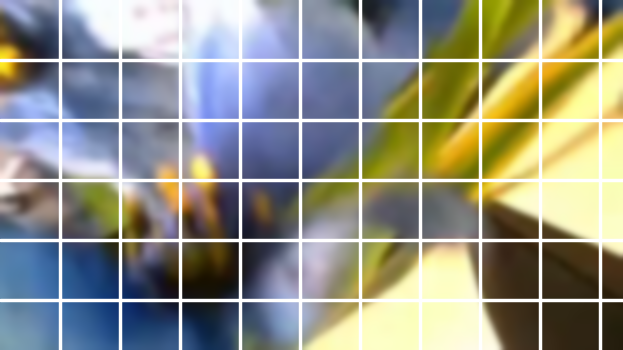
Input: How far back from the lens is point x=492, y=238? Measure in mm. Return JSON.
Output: {"answer_mm": 100}
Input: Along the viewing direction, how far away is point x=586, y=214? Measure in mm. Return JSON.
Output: {"answer_mm": 360}
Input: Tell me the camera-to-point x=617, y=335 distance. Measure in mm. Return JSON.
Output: {"answer_mm": 71}
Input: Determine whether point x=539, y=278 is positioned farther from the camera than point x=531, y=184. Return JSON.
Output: {"answer": false}
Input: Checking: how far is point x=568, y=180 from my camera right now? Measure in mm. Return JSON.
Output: {"answer_mm": 379}
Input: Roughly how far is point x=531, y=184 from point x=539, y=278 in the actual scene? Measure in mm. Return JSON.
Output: {"answer_mm": 311}
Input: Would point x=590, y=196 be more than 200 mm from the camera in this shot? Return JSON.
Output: {"answer": true}
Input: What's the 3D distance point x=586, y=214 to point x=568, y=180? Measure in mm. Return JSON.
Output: {"answer_mm": 28}
